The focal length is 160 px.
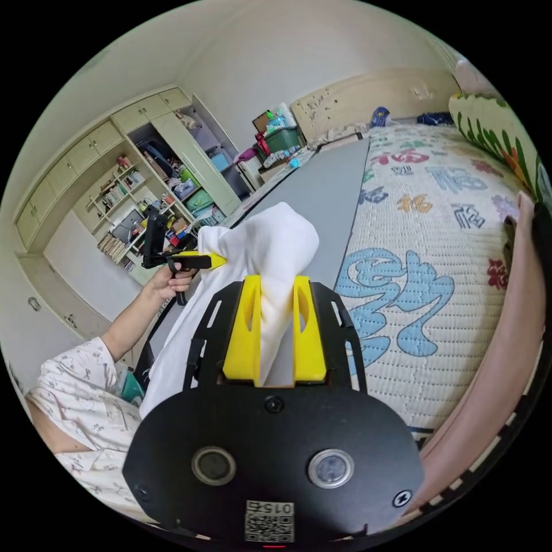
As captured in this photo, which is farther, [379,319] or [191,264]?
[191,264]

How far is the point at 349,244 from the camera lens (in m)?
0.227

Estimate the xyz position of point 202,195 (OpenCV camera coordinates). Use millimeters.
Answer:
(-1069, -1202, 2036)

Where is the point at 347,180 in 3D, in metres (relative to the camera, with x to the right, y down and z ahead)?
(0.191, -0.270, 0.374)

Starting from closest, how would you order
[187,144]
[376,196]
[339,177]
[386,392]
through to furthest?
[386,392], [376,196], [339,177], [187,144]

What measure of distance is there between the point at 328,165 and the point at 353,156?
115 millimetres

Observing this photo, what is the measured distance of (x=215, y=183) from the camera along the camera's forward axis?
2.079 metres

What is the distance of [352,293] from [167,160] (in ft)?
9.073

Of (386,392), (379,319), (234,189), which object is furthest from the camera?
(234,189)

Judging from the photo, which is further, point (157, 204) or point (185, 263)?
point (157, 204)

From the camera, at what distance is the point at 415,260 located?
0.497 feet

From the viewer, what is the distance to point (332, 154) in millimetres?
708

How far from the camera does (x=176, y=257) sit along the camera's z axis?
0.279m

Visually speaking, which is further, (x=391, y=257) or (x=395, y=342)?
(x=391, y=257)

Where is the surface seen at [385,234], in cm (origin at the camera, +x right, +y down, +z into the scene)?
(15.5, -6.4, 19.8)

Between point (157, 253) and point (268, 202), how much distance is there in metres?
0.430

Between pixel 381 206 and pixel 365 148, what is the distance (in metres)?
0.592

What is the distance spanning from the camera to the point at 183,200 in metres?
1.876

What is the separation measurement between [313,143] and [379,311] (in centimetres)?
162.1

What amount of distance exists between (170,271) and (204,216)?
170.9cm

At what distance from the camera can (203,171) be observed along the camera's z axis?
1.908m

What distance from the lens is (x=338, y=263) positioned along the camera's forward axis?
0.216m

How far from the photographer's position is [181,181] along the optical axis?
1.865 m
